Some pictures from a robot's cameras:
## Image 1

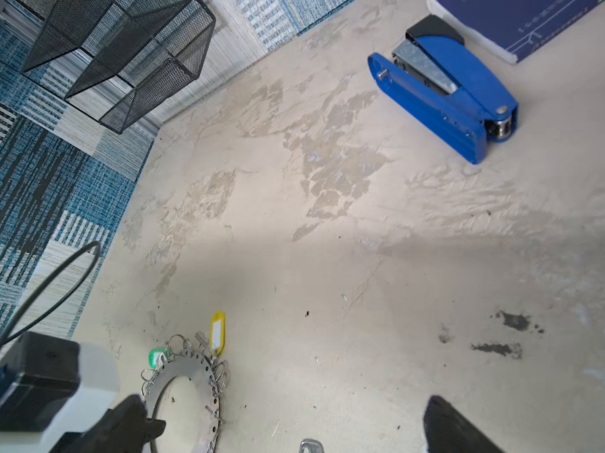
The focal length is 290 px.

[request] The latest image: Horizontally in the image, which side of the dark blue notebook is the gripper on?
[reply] left
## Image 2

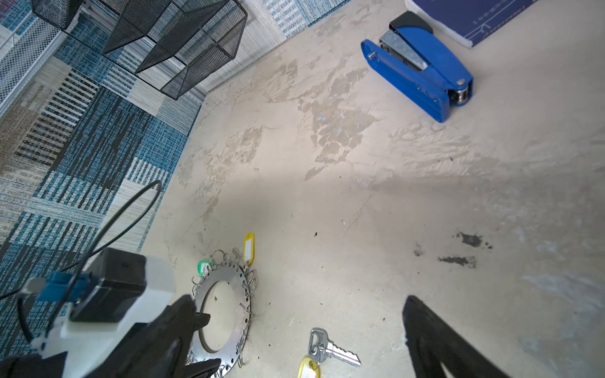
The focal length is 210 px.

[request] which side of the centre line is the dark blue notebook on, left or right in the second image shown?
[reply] right
